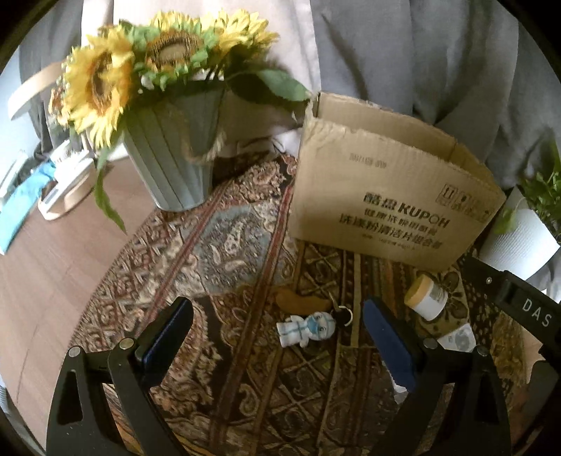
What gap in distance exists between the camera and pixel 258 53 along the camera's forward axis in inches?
8.00

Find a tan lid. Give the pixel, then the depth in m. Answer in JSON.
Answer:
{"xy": [417, 289], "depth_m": 0.190}

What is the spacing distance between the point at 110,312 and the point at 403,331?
0.261 meters

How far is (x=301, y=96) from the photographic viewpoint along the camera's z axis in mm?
244

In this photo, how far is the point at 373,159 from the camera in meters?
0.157

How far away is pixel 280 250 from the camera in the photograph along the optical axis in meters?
0.252

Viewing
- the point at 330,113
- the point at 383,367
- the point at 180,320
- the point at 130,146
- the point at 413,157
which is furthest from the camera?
the point at 330,113

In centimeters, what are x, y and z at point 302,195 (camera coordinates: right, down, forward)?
(2.3, -4.1, 20.8)

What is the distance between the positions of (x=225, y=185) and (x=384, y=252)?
0.253m

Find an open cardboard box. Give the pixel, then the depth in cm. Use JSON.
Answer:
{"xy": [393, 207], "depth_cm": 18.7}

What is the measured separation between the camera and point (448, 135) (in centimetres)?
21.9

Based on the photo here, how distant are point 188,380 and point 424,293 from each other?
243 millimetres

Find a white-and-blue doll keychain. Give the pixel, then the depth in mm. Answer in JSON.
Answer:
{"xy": [309, 328], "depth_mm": 171}

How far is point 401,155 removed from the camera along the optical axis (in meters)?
0.146

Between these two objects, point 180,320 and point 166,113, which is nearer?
point 180,320

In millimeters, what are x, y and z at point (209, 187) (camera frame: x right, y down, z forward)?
(-102, -75, 300)

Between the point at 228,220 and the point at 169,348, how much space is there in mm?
216

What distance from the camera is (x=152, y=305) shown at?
19.0 centimetres

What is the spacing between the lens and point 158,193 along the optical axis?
256mm

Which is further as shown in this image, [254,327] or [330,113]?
[330,113]
